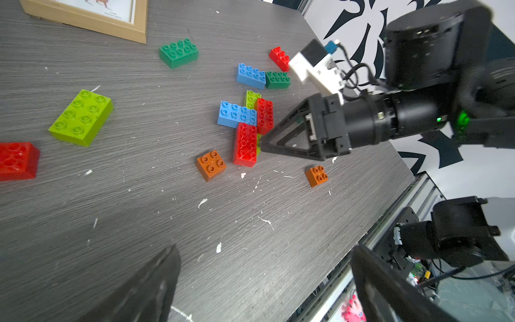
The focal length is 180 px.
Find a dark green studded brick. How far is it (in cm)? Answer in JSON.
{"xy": [278, 79], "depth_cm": 42.0}
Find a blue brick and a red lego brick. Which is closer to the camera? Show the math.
Blue brick: at (249, 76), depth ≈ 38.5 cm
Red lego brick: at (245, 145), depth ≈ 28.3 cm
Compare the depths: 28.3 < 38.5
Closer: red lego brick
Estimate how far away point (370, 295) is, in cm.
7.6
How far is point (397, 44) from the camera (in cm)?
17.1
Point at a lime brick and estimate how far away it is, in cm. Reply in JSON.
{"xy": [76, 128], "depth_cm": 21.0}
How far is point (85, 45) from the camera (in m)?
0.28
